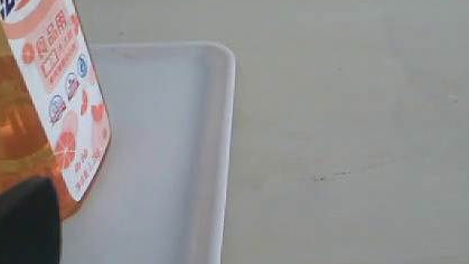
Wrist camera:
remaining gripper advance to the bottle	139 mm
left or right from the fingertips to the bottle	Left
